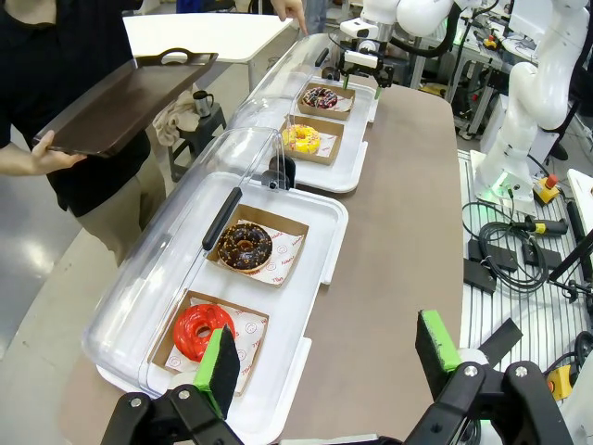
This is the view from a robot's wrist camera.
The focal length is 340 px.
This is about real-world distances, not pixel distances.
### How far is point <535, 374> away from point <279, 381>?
16.3 in

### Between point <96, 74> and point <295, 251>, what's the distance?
20.5 in

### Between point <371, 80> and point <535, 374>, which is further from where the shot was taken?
Point <371, 80>

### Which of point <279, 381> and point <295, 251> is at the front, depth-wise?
Point <279, 381>

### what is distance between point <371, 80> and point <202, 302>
34.5 in

